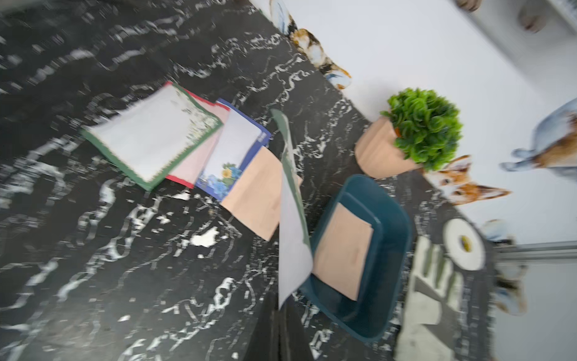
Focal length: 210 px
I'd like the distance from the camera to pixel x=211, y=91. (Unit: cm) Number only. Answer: 40.9
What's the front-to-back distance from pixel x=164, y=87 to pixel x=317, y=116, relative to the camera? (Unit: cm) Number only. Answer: 13.5
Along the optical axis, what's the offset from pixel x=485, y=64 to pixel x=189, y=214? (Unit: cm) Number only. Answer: -9.2
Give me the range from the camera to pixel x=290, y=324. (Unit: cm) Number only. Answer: 7.3
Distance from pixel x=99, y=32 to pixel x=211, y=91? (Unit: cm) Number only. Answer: 20.7
